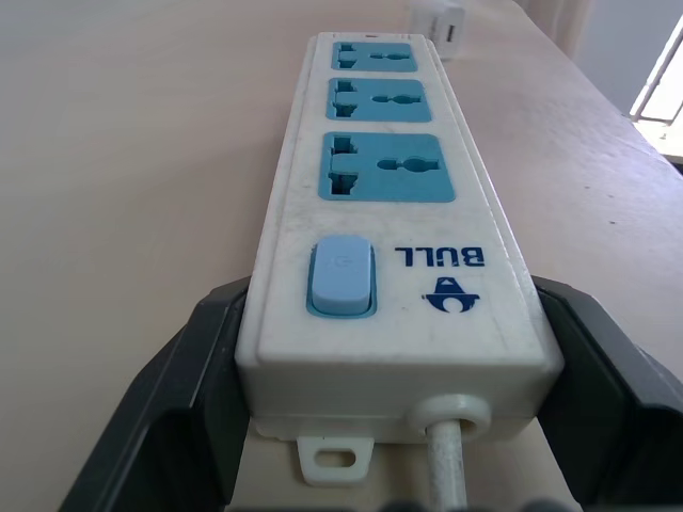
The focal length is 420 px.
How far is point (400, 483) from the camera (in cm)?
9.0
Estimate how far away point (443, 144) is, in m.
0.12
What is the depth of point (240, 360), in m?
0.07
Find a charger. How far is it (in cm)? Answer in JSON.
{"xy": [440, 22], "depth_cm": 29.5}
